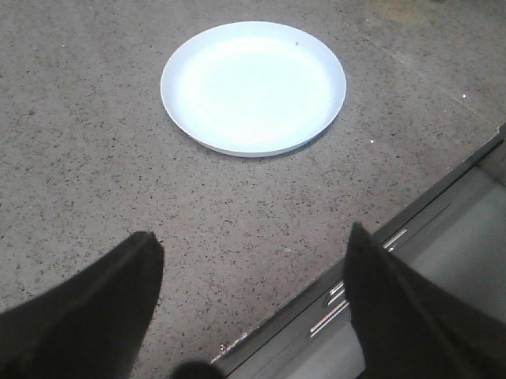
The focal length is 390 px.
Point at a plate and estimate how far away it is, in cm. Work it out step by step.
Position in the image: (251, 88)
Edges: (160, 89), (345, 89)
Apparent size = 345 - 160 = 185 px
True size ≈ 18.1 cm
Depth = focal length * true size / apparent size = 390 * 18.1 / 185 = 38.2 cm
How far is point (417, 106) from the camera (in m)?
0.391
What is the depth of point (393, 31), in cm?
45.8
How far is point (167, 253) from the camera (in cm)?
30.6
